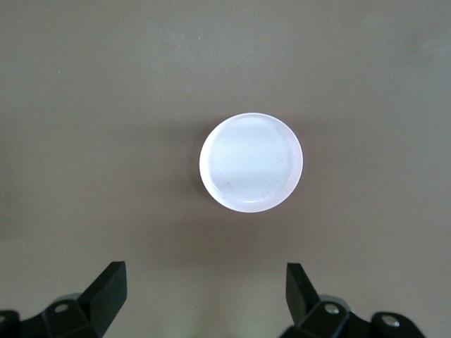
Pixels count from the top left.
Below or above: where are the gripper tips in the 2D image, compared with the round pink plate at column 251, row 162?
below

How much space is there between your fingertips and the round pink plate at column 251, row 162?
13.9 inches

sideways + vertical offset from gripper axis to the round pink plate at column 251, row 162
right by 2.3 inches, up by 1.4 inches

